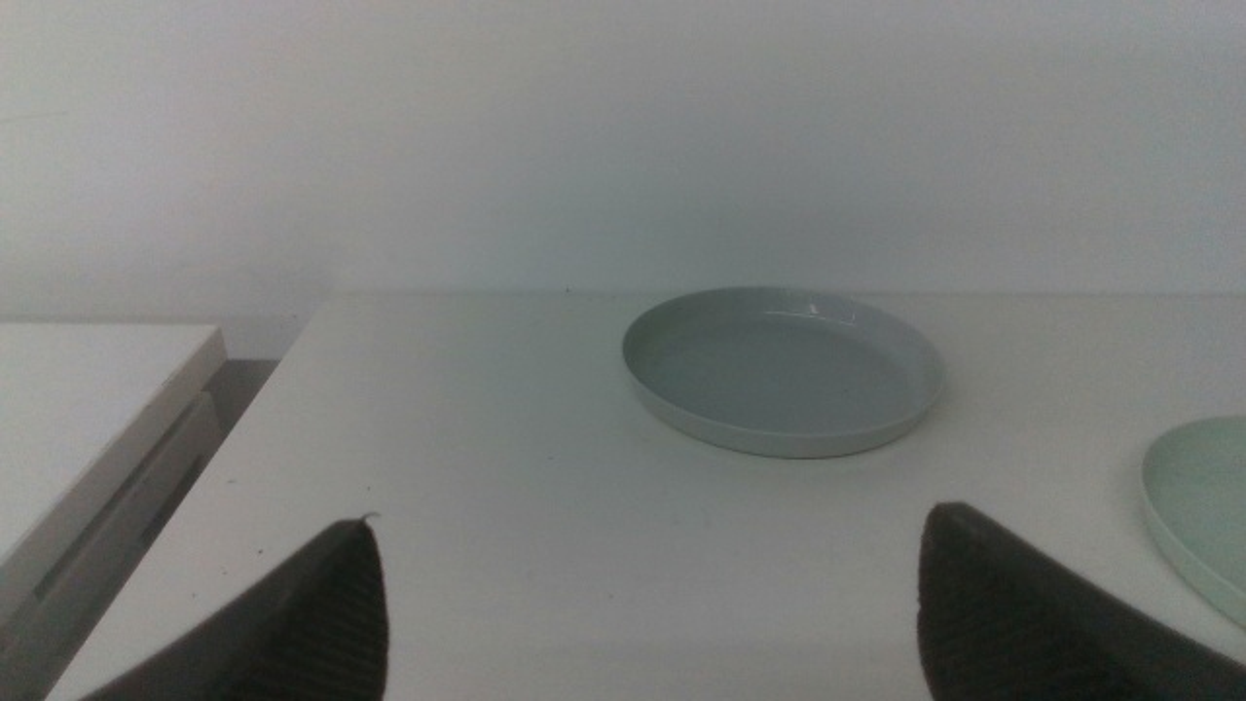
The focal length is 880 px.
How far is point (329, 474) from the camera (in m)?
0.440
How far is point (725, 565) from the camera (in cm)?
38.1
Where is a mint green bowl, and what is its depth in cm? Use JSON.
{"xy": [1198, 515], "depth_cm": 41.2}
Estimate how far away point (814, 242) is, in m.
0.630
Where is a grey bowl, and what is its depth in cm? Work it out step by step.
Position in the image: (783, 367)
Edge pixels: (624, 357), (944, 389)
Size in pixels = sqrt((944 - 624)**2 + (389 - 357)**2) = 322 px
Physical size ~ 18.1 cm
Distance = focal length * physical size / size in pixels = 880 * 18.1 / 322 = 49.5 cm
